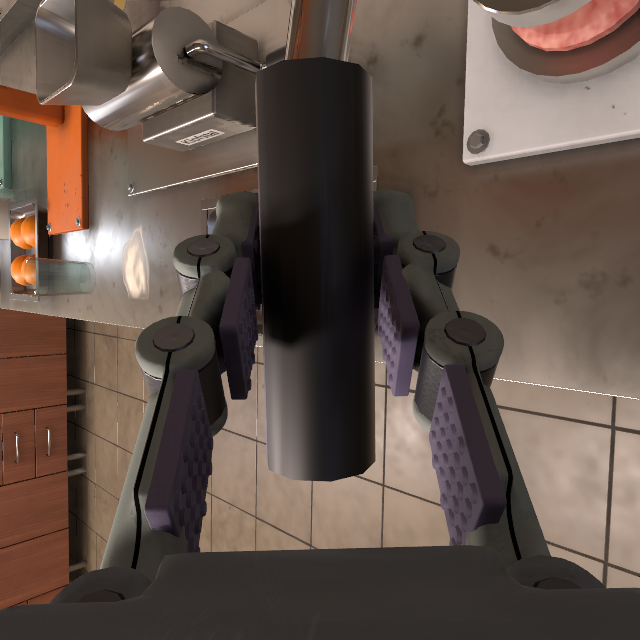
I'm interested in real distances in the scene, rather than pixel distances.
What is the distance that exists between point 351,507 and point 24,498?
7.142 feet

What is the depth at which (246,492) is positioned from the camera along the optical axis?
202.8 cm

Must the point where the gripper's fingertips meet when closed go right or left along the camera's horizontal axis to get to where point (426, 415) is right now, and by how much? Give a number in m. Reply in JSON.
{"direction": "right", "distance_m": 0.023}

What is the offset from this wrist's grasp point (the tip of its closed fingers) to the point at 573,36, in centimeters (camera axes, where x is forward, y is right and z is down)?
(17.5, 15.8, -15.9)

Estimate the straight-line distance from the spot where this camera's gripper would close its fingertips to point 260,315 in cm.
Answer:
46.2

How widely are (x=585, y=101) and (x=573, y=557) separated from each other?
3.812 ft

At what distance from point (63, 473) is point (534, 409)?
278.6cm

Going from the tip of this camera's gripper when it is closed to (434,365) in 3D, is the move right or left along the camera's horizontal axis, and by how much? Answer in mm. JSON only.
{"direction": "right", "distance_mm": 23}

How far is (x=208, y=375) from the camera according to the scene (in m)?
0.098

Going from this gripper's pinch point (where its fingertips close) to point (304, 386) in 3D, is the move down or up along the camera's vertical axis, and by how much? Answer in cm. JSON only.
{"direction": "down", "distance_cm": 3.3}

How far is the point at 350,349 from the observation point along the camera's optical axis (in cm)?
12.3

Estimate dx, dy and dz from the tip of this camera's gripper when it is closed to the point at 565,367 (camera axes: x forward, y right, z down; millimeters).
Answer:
(225, 177, 51)

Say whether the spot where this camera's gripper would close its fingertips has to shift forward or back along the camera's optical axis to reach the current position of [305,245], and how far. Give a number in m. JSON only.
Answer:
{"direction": "back", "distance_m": 0.020}

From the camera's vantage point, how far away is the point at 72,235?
3.260ft

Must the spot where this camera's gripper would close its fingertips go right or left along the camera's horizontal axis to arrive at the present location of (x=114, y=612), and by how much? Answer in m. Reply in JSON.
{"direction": "left", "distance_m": 0.019}

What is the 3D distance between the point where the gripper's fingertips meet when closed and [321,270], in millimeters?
21

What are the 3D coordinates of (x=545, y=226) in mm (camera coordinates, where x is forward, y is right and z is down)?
(371, 165, -68)

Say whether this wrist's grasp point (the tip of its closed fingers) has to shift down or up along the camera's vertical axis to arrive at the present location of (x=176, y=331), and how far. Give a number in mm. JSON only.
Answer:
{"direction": "down", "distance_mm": 19}

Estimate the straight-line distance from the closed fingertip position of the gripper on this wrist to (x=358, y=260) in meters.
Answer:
0.020

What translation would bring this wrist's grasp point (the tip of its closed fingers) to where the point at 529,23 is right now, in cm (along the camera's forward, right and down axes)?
(15.1, 12.1, -15.3)
